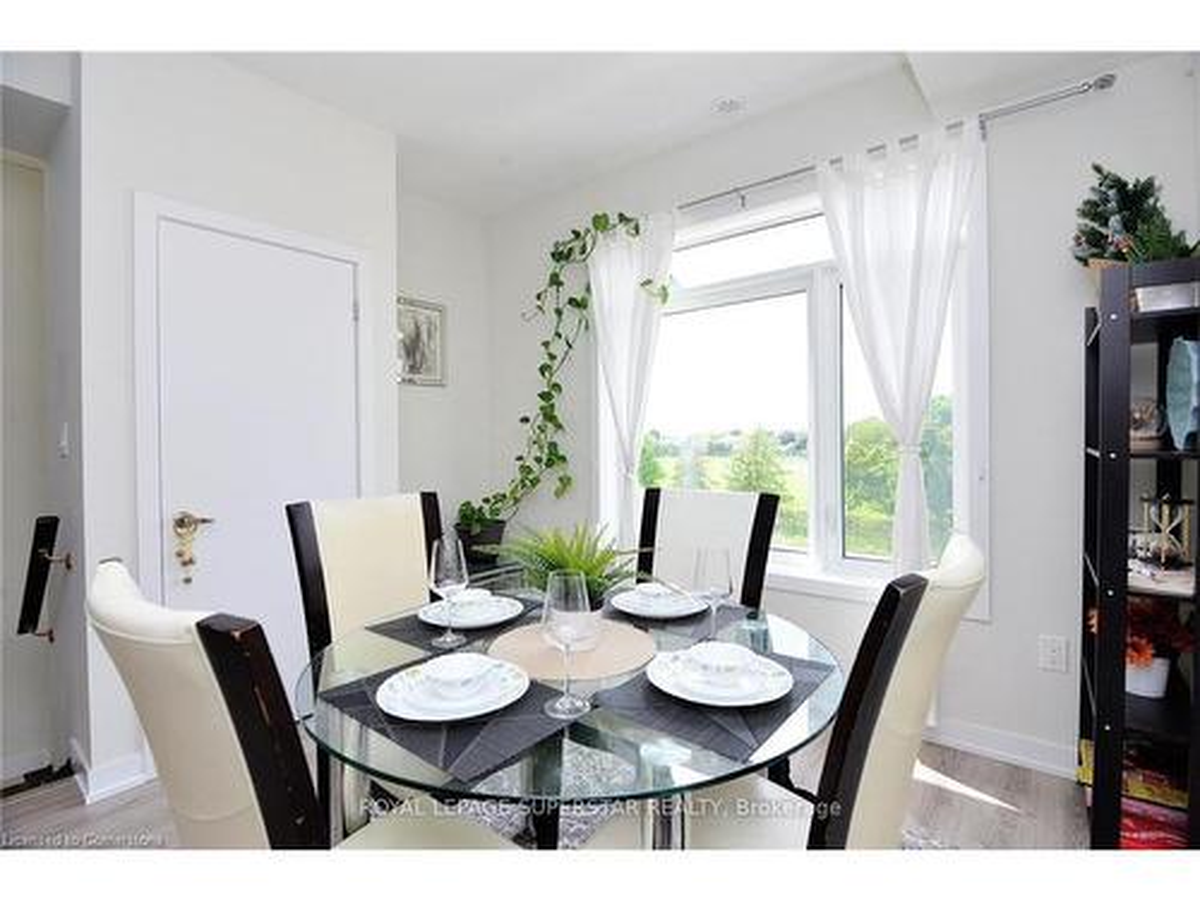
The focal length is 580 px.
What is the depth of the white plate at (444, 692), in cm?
103.2
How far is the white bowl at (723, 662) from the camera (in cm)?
111.9
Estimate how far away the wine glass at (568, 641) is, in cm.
112.6
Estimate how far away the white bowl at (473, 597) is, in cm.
163.3
